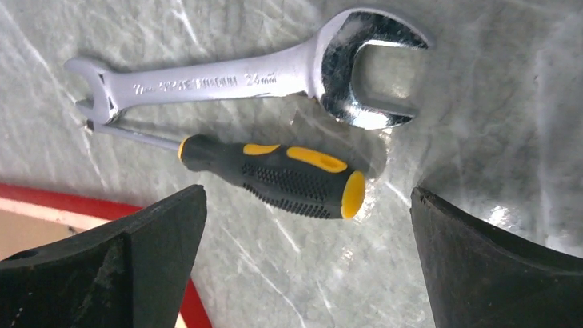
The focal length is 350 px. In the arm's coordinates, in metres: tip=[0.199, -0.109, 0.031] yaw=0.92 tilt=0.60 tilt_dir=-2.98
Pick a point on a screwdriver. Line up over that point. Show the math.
Screwdriver: at (296, 178)
Going straight down, the gripper lands at: (307, 193)
Offset right in the image ≈ -0.005 m
Offset up in the image ≈ 0.006 m
Image right, in the arm's axes = (cos(yaw), sin(yaw)) = (cos(0.92), sin(0.92)) = (0.606, 0.796)
Image up, in the arm's axes = (-sin(yaw), cos(yaw)) = (-0.796, 0.606)
Move = offset right × image right + offset up × image up = -0.005 × (0.606, 0.796) + 0.006 × (-0.796, 0.606) = (-0.008, 0.000) m
Target = tip + move = (0.199, -0.109) + (-0.008, 0.000) = (0.191, -0.109) m
Length of the move = √((-0.008)² + 0.000²) = 0.008 m
Lined up before the move (within 0.02 m)? 0.008 < 0.02, so yes
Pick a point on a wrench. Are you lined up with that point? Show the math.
Wrench: at (308, 69)
Going straight down, the gripper lands at: (307, 193)
Offset right in the image ≈ -0.007 m
Offset up in the image ≈ 0.049 m
Image right, in the arm's axes = (cos(yaw), sin(yaw)) = (cos(0.92), sin(0.92)) = (0.606, 0.796)
Image up, in the arm's axes = (-sin(yaw), cos(yaw)) = (-0.796, 0.606)
Move = offset right × image right + offset up × image up = -0.007 × (0.606, 0.796) + 0.049 × (-0.796, 0.606) = (-0.043, 0.024) m
Target = tip + move = (0.199, -0.109) + (-0.043, 0.024) = (0.156, -0.085) m
Length of the move = √((-0.043)² + 0.024²) = 0.049 m
Lined up (within 0.02 m)? 0.049 ≥ 0.02, so no
